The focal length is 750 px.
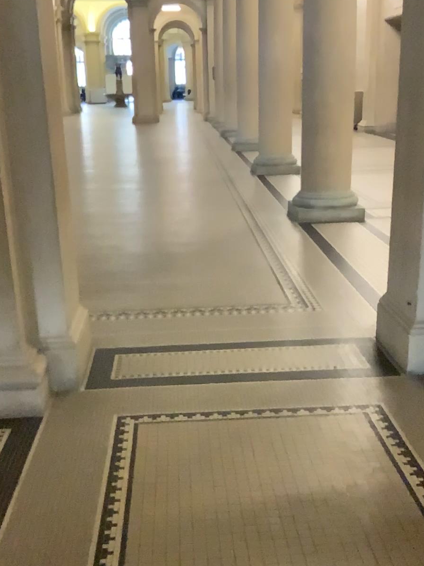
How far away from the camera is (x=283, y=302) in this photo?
16.4 ft

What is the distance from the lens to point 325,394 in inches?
141

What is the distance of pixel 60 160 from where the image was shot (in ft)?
12.6

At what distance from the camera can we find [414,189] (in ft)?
12.7

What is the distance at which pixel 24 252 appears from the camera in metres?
3.54

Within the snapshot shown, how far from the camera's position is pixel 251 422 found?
10.9ft

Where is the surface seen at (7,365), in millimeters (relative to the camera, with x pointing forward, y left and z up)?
(3459, 943, -383)

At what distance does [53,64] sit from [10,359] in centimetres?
145

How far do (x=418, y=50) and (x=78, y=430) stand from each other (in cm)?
242

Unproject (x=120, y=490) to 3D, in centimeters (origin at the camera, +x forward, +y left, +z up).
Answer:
(278, 34, -77)

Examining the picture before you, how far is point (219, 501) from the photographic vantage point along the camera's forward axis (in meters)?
2.69

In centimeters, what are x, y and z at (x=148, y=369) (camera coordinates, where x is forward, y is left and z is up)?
(395, 33, -46)

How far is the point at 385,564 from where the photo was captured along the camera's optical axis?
2289 millimetres

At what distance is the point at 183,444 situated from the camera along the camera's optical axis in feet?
10.3
